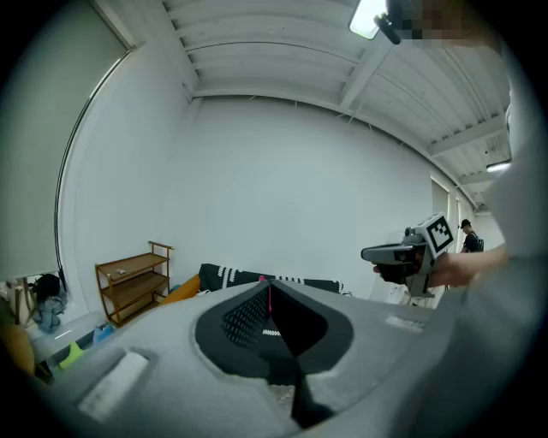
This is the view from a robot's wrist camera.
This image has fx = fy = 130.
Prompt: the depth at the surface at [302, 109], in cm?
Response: 145.9

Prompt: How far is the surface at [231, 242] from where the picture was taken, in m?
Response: 1.329

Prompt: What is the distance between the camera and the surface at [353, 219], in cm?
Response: 140.4

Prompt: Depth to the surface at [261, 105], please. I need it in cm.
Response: 143.6

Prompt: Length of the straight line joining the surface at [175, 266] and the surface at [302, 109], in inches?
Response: 102.8

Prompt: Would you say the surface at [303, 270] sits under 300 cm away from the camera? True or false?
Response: true

